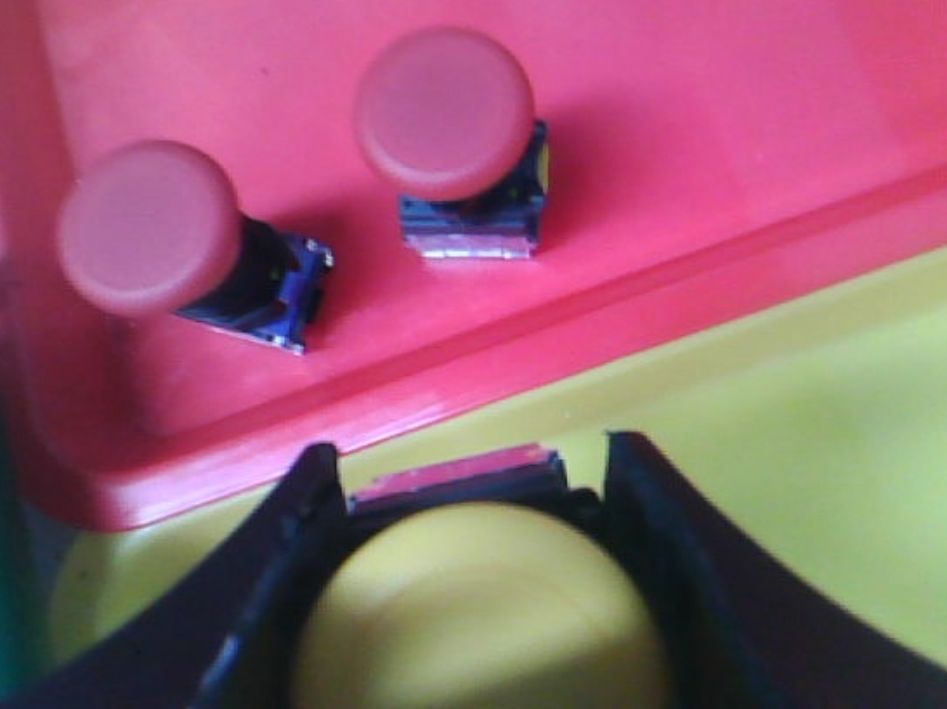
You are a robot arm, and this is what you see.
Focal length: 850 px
Which is nearest the camera out of the yellow tray seen at (x=849, y=418) and the red button seen at (x=444, y=118)? -> red button
How far does the red tray seen at (x=776, y=66) lie from the point of view of this shot (centimeters)? Digits only. -> 25.5
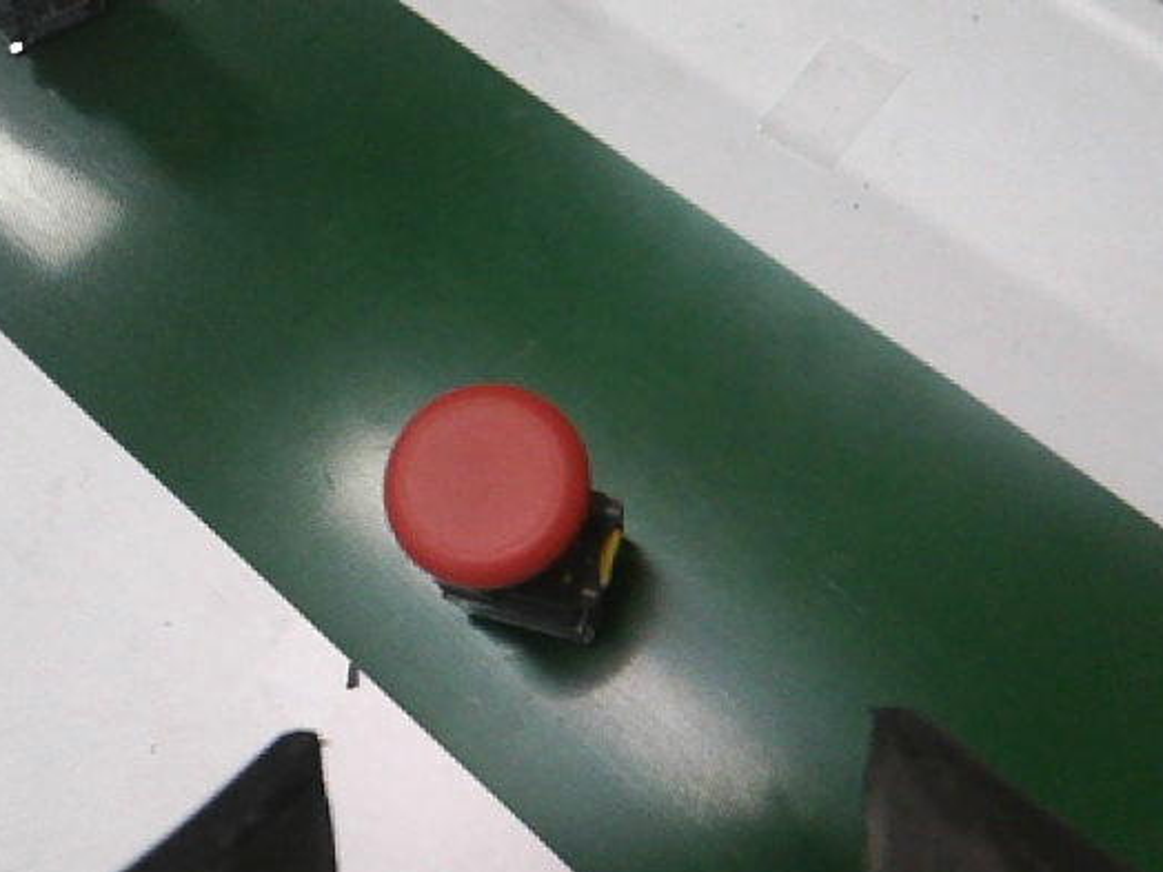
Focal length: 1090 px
How far does the red button seen at (x=489, y=464) lie from the point of view of this shot (centimeters)? Digits only. -> 20.0
